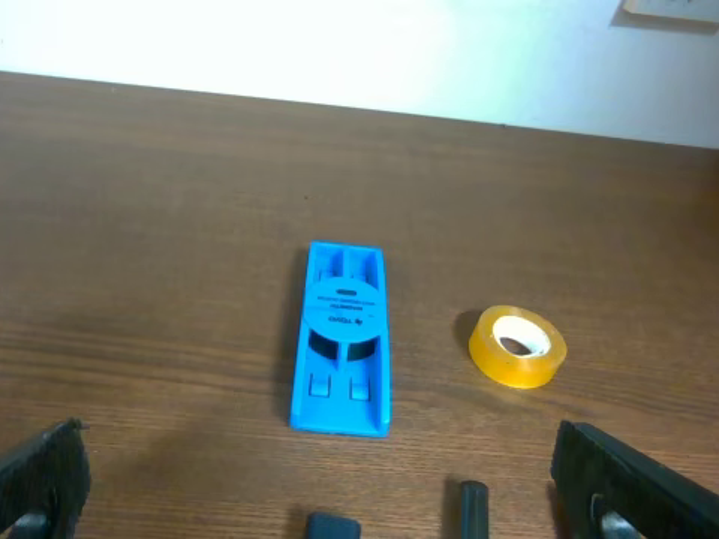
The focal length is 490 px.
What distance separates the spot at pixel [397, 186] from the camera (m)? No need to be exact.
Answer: Roughly 0.47 m from the viewpoint.
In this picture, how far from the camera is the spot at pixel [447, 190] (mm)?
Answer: It's 481 mm away.
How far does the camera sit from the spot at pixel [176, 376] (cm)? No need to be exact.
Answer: I'd say 27 cm.
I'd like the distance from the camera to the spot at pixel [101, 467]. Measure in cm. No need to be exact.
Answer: The depth is 22 cm.
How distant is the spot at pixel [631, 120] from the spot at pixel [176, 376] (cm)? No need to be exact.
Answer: Best guess: 64 cm.
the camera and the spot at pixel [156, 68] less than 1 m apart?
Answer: yes
